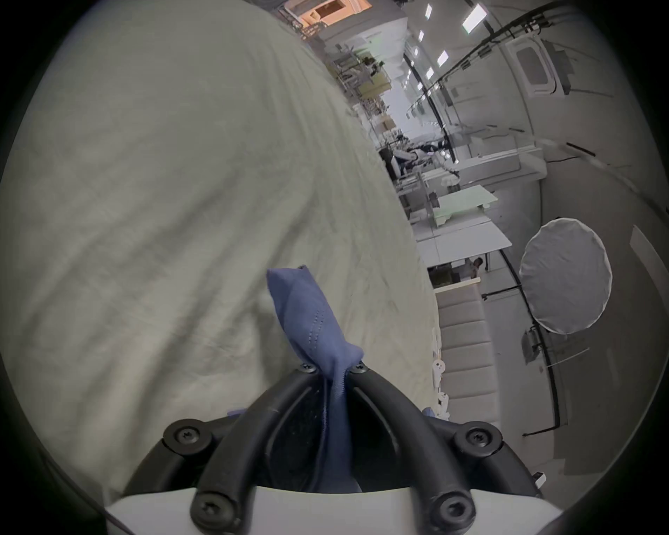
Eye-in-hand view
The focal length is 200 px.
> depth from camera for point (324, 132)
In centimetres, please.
35.9 centimetres
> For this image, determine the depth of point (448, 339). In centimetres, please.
105.7 centimetres
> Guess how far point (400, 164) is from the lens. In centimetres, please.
377.3 centimetres
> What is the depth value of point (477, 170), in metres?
4.470 metres
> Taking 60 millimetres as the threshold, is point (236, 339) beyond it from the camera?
yes
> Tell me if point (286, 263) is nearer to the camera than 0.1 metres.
no
